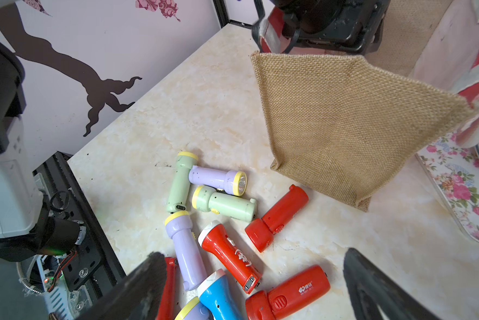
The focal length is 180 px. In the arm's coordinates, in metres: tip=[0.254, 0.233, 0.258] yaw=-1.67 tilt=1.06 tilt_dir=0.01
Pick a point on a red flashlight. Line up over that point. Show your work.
Red flashlight: at (262, 229)
Spot straight below the gripper: (283, 279)
Gap right in the picture ≈ -0.028 m
Gap up in the picture ≈ 0.063 m
Picture right, in the arm's axes = (cos(yaw), sin(yaw)) = (cos(-1.67), sin(-1.67)) = (-0.099, -0.995)
Picture up, in the arm's axes = (-sin(yaw), cos(yaw)) = (0.995, -0.099)
Move = gap right · picture right + gap up · picture up = -0.028 · (-0.099, -0.995) + 0.063 · (0.995, -0.099) = (0.065, 0.022) m
New position = tip + move = (0.254, 0.233) + (0.065, 0.022) = (0.319, 0.255) m
Distance to move = √(0.065² + 0.022²) = 0.069 m
Lined up to begin with (within 0.02 m)? 0.069 ≥ 0.02, so no
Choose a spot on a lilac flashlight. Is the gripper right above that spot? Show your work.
Lilac flashlight: at (229, 181)
Spot straight below the gripper: (283, 279)
Gap right in the picture ≈ -0.089 m
Gap up in the picture ≈ 0.148 m
Picture right, in the arm's axes = (cos(yaw), sin(yaw)) = (cos(-1.67), sin(-1.67)) = (-0.099, -0.995)
Picture up, in the arm's axes = (-sin(yaw), cos(yaw)) = (0.995, -0.099)
Move = gap right · picture right + gap up · picture up = -0.089 · (-0.099, -0.995) + 0.148 · (0.995, -0.099) = (0.156, 0.074) m
New position = tip + move = (0.254, 0.233) + (0.156, 0.074) = (0.410, 0.307) m
Distance to move = √(0.156² + 0.074²) = 0.173 m
Lined up (within 0.02 m)? 0.173 ≥ 0.02, so no
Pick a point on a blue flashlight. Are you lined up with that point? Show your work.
Blue flashlight: at (215, 295)
Spot straight below the gripper: (283, 279)
Gap right in the picture ≈ -0.100 m
Gap up in the picture ≈ -0.021 m
Picture right, in the arm's axes = (cos(yaw), sin(yaw)) = (cos(-1.67), sin(-1.67)) = (-0.099, -0.995)
Picture up, in the arm's axes = (-sin(yaw), cos(yaw)) = (0.995, -0.099)
Move = gap right · picture right + gap up · picture up = -0.100 · (-0.099, -0.995) + (-0.021) · (0.995, -0.099) = (-0.011, 0.102) m
New position = tip + move = (0.254, 0.233) + (-0.011, 0.102) = (0.243, 0.335) m
Distance to move = √((-0.011)² + 0.102²) = 0.103 m
Lined up (within 0.02 m)? 0.103 ≥ 0.02, so no
